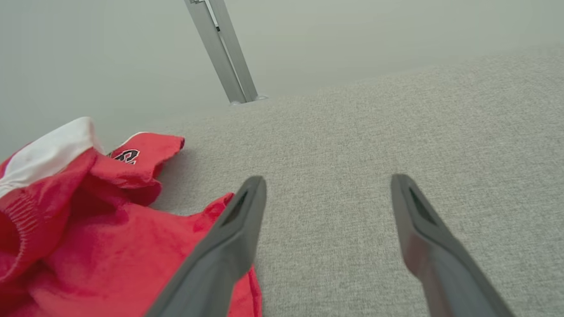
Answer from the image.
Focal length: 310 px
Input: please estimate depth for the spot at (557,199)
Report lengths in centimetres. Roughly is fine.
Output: 17 centimetres
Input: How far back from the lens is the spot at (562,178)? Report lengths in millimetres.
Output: 181 millimetres
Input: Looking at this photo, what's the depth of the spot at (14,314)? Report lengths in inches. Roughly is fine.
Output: 9 inches
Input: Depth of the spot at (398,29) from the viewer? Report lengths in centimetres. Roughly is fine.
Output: 65 centimetres
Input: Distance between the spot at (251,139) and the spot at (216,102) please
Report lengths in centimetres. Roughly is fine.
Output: 49 centimetres
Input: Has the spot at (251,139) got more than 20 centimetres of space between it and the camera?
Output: Yes
